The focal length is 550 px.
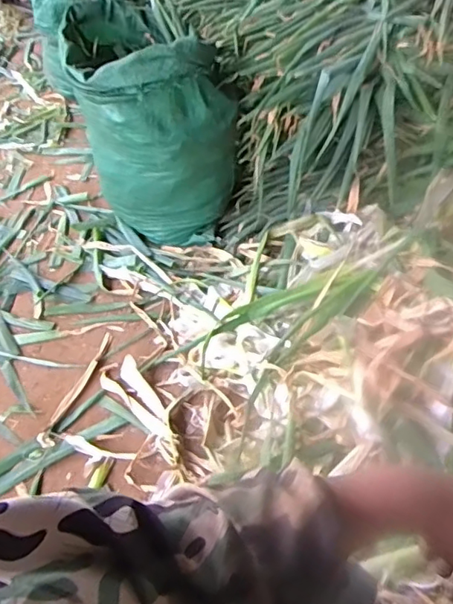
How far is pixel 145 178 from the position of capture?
1.301 metres

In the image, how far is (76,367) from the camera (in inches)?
50.02

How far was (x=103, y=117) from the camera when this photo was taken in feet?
3.882

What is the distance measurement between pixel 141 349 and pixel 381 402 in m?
0.577

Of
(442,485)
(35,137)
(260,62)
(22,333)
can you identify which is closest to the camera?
(442,485)

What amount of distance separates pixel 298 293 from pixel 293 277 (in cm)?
6.3

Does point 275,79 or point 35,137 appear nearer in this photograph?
point 275,79

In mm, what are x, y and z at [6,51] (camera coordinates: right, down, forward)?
(-976, -1112, 2283)

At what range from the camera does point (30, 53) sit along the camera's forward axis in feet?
7.431

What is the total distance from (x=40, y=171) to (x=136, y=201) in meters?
0.618

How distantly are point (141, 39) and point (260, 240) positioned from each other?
577 mm

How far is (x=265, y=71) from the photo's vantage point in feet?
3.906

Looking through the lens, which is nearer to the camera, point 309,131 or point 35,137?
point 309,131

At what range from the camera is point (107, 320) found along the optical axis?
1347 mm

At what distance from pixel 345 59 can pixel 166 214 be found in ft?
1.846

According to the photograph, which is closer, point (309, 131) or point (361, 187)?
point (309, 131)

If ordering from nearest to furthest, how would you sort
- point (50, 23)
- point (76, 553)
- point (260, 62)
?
point (76, 553)
point (260, 62)
point (50, 23)

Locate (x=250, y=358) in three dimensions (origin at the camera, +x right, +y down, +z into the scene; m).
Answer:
(0.049, 0.118, 1.184)

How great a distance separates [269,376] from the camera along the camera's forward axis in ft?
3.603

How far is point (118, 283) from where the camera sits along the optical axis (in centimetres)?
141.6

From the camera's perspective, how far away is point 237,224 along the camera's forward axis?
1.451 meters

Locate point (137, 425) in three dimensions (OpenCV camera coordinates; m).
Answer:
(-0.188, 0.257, 1.144)

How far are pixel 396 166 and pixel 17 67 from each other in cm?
171.3
